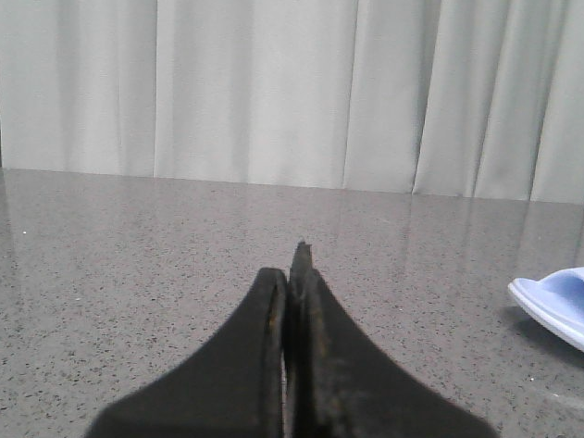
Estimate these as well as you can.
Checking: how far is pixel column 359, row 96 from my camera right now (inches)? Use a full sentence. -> Seen from the camera, pixel column 359, row 96 lies at a depth of 28.2 inches.
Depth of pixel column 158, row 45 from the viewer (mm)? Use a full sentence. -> Pixel column 158, row 45 appears at a camera distance of 699 millimetres.
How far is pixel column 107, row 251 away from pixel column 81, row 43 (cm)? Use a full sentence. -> The 3D distance between pixel column 107, row 251 and pixel column 81, row 43 comes to 41.4 centimetres.
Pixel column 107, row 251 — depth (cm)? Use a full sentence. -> Measured from the camera, pixel column 107, row 251 is 45.8 centimetres away.
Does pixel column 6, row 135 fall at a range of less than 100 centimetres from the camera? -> yes
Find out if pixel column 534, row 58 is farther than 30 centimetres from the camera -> yes
